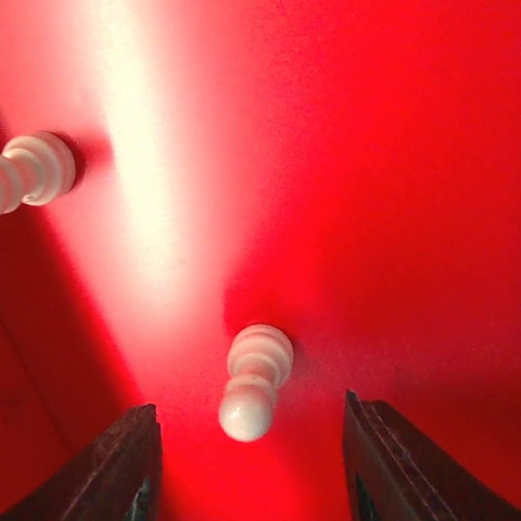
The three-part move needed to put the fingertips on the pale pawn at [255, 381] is 0.1 centimeters to the left, 0.9 centimeters up and 0.5 centimeters forward.
